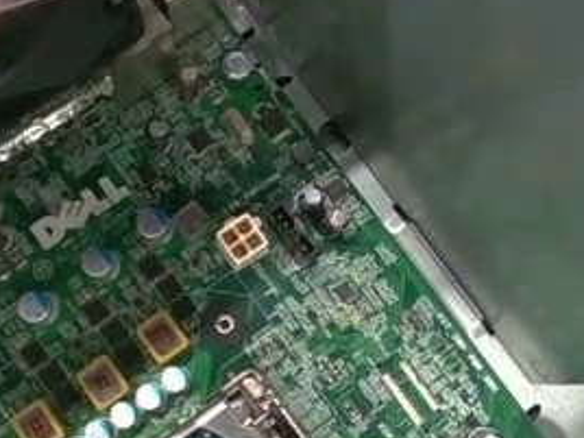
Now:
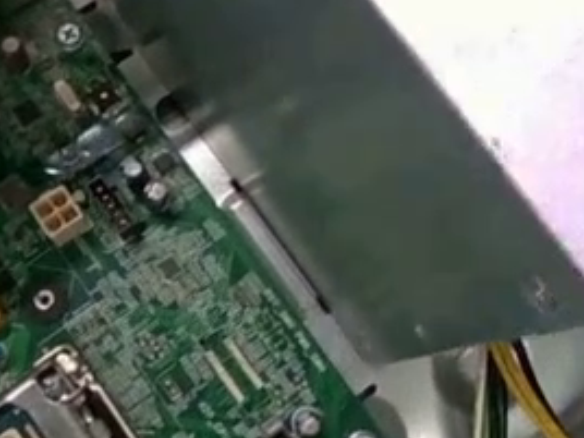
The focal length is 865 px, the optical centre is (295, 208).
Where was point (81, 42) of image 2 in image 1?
[249, 70]
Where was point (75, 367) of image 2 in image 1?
[261, 391]
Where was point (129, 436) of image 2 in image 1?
out of view
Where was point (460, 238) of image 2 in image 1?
out of view
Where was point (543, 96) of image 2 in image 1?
out of view
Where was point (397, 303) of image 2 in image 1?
out of view
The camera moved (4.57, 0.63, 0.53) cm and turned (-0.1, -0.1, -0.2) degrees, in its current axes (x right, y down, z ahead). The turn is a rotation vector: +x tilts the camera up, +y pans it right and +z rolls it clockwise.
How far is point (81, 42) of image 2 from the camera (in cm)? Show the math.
Match in image 1: (249, 70)
Lens distortion: small
Corrected for the turn = (249, 70) rotated by (0.1, 0.1, 0.2) degrees = (251, 68)
Disparity in x = 251 - 81 = 170 px
Pixels from centre = 251 - 295 = -44 px
Depth = (focal length * move right - pixels from centre * move ahead) / disparity = (865 * 4.57 - (-44) * 0.53) / 170 = (3953.05 - (-23.32)) / 170 = 3976.37 / 170 = 23.4 cm
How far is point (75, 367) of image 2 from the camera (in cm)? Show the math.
Match in image 1: (261, 391)
Lens distortion: small
Corrected for the turn = (261, 391) rotated by (0.1, 0.1, 0.2) degrees = (262, 389)
Disparity in x = 262 - 75 = 187 px
Pixels from centre = 262 - 295 = -33 px
Depth = (focal length * move right - pixels from centre * move ahead) / disparity = (865 * 4.57 - (-33) * 0.53) / 187 = (3953.05 - (-17.49)) / 187 = 3970.54 / 187 = 21.2 cm
